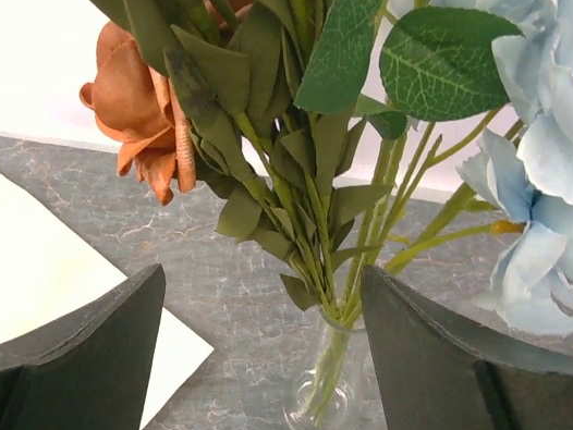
Q: By how much does the camera's distance to the vase near (330,395) exceed its distance to the point at (138,149)?
A: 0.198 m
Q: For this image, determine the depth of the point at (512,368).
A: 0.063 m
Q: What's the depth of the point at (184,148) in this frame?
A: 0.116 m
